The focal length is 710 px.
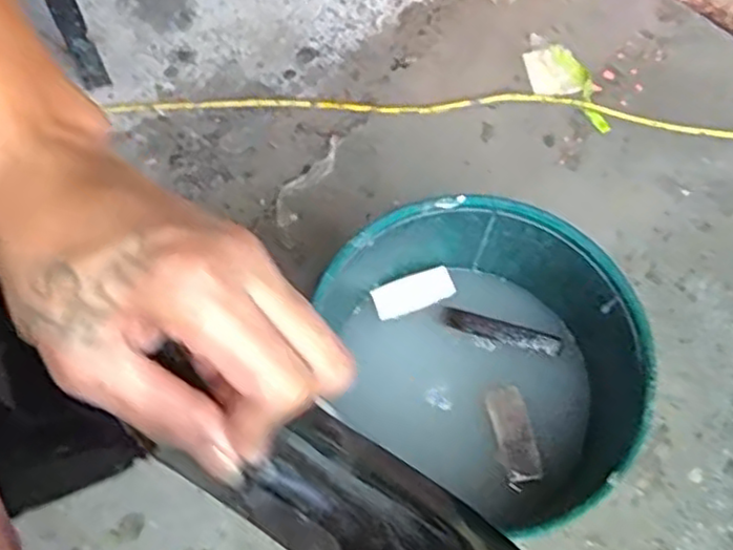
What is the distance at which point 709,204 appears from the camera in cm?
107.4

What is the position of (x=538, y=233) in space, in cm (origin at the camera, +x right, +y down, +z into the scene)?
(16.7, -4.0, 69.2)

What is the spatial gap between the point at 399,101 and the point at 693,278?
1.699 feet

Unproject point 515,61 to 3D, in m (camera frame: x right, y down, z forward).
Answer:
(0.248, -0.357, 1.187)

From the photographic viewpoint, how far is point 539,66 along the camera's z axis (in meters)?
1.17

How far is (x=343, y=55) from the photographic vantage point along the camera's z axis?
3.845 ft

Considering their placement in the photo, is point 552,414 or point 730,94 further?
point 730,94

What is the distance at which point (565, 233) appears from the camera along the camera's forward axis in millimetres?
676

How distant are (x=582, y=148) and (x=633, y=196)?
0.11m

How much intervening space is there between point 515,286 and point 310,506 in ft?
1.84

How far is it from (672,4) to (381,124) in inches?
22.56

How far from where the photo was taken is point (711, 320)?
1.00 meters

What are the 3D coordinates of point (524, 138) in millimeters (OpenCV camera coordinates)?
(247, -214, 1112)

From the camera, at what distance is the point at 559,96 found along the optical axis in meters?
1.15

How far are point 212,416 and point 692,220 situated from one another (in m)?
0.98

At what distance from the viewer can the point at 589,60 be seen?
46.62 inches

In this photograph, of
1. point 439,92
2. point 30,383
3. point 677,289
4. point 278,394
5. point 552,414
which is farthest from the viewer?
point 439,92

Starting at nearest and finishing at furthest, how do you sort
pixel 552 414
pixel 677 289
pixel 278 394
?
pixel 278 394 < pixel 552 414 < pixel 677 289

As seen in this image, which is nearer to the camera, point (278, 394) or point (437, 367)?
point (278, 394)

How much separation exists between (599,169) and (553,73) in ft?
0.63

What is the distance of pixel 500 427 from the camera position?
0.72m

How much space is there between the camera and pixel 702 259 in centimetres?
103.4
